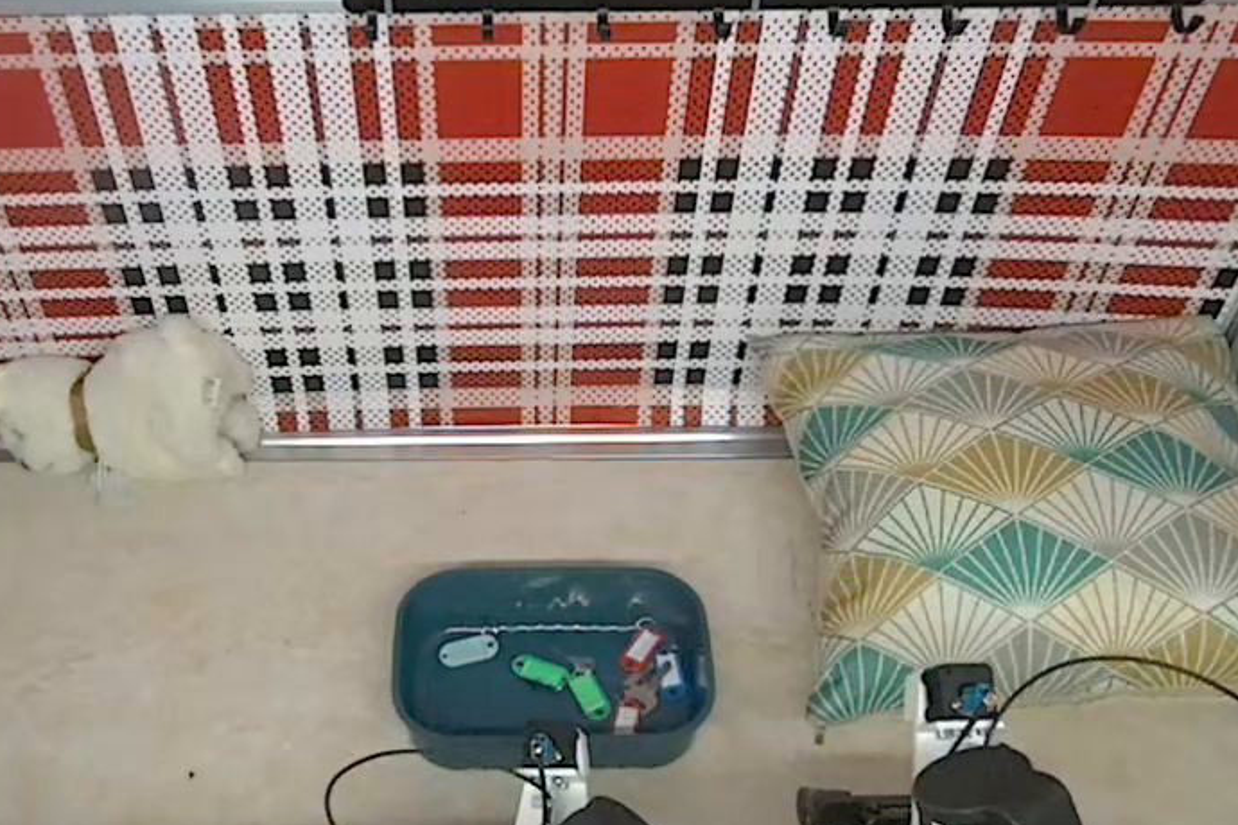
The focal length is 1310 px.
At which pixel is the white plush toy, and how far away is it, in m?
(164, 404), 1.129 m
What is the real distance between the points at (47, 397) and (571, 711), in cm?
54.4
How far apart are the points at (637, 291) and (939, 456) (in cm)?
31.8
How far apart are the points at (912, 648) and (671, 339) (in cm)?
41.7
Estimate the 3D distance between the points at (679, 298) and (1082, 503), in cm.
39.9
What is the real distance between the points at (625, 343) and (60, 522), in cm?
54.5
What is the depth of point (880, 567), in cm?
97.8
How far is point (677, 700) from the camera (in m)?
1.043
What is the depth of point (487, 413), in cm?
127.3
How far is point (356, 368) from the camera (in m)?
1.244
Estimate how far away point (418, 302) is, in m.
1.179
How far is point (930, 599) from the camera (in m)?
0.955
